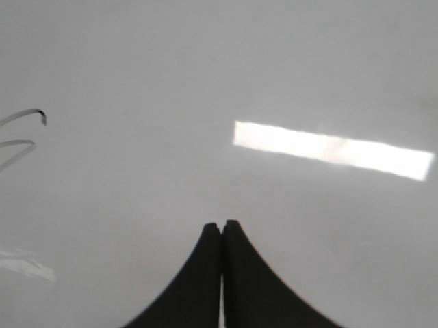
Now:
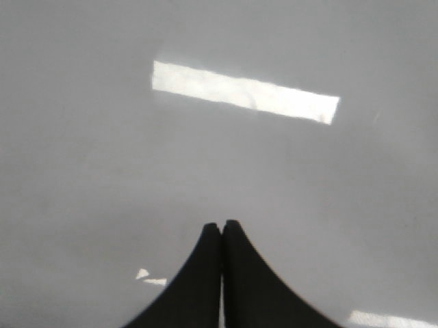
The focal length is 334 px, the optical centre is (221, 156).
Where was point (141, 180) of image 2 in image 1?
hidden
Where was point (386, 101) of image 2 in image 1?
out of view
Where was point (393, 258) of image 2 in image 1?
out of view
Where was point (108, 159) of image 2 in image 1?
hidden
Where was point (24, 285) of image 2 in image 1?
out of view
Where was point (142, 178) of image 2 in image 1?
hidden
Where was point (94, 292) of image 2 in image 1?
out of view
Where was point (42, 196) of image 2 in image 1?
hidden
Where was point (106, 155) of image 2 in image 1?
hidden
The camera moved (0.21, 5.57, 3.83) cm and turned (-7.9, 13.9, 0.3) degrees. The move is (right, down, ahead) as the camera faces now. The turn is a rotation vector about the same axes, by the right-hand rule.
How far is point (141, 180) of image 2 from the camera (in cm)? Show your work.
In image 1: hidden, so can't triangulate
Depth ≈ 19.9 cm
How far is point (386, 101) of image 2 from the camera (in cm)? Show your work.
In image 1: out of view, so can't triangulate
Depth ≈ 22.6 cm
